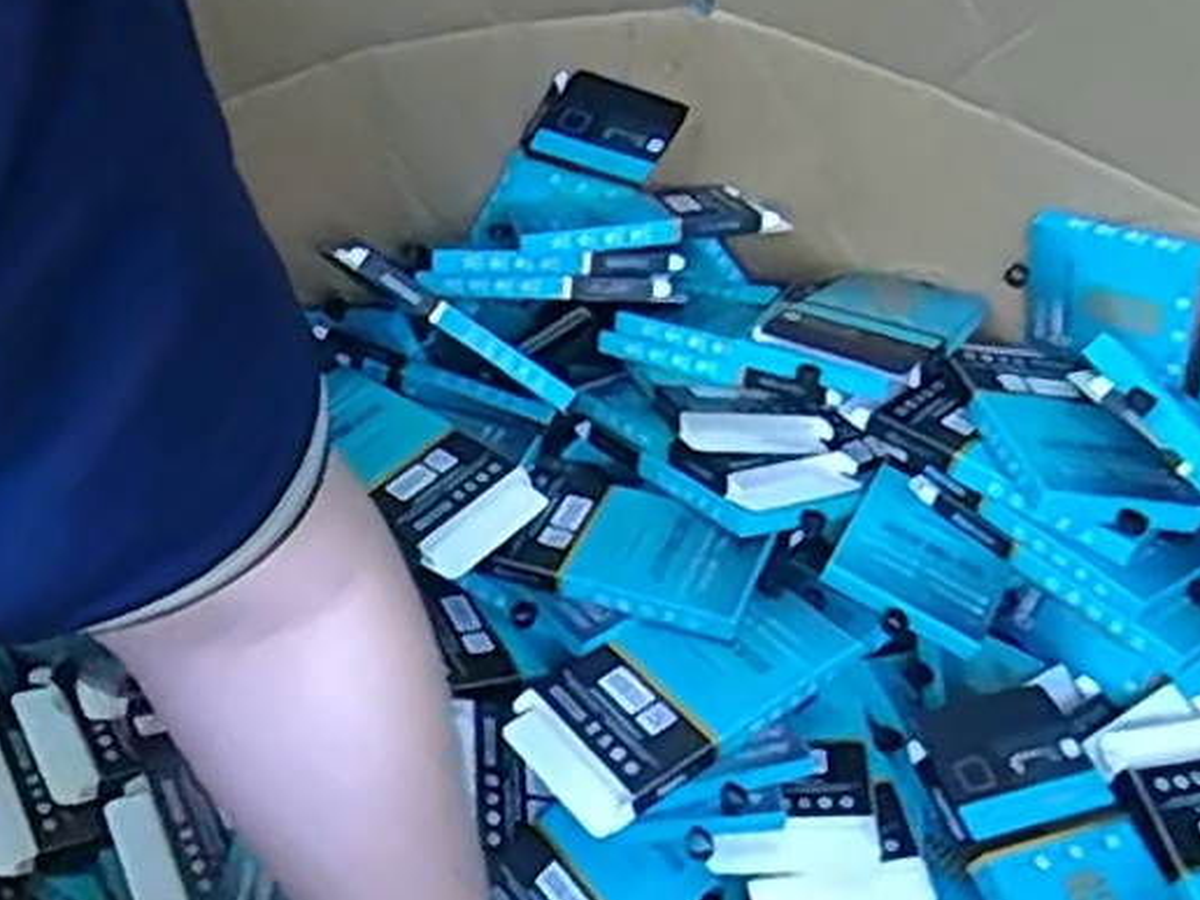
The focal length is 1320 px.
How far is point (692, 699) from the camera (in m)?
0.593
